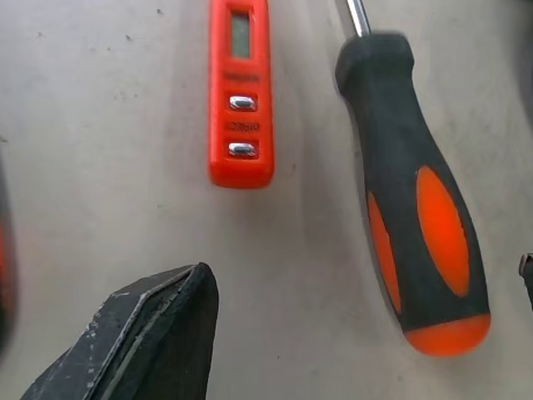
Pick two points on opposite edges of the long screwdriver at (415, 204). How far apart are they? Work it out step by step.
True size ≈ 10.0 cm
Edge pixels: (373, 33), (453, 355)
Size in pixels = sqrt((453 - 373)^2 + (355 - 33)^2) = 332 px
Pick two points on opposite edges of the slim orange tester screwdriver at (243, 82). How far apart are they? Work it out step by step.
True size ≈ 1.7 cm
Edge pixels: (209, 82), (271, 82)
Size in pixels = 271 - 209 = 62 px
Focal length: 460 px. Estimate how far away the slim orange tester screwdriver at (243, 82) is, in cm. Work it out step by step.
Depth = focal length * true size / size in pixels = 460 * 1.7 / 62 = 12.6 cm
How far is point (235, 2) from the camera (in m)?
0.130
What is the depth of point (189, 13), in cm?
14.3
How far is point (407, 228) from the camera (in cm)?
12.6
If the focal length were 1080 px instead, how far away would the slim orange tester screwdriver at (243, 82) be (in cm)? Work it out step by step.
Depth = focal length * true size / size in pixels = 1080 * 1.7 / 62 = 29.6 cm
